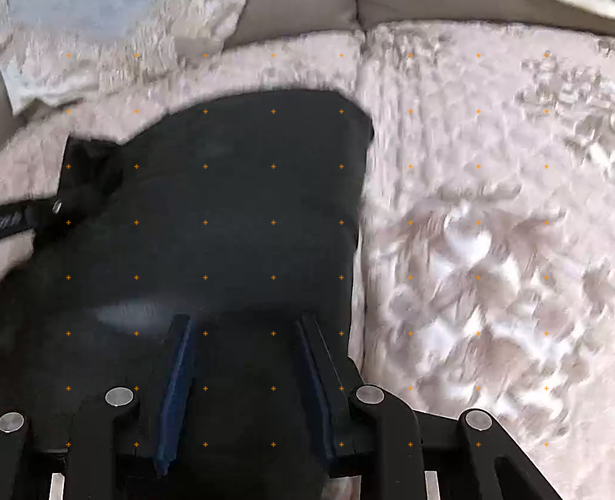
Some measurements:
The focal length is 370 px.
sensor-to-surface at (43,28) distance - 443 mm
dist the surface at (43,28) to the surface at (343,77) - 552 mm
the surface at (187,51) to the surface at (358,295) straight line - 450 mm
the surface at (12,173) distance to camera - 404 mm
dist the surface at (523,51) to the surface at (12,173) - 695 mm
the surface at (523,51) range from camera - 316 mm
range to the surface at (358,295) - 193 mm
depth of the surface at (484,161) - 230 mm
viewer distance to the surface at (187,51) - 456 mm
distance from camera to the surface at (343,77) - 373 mm
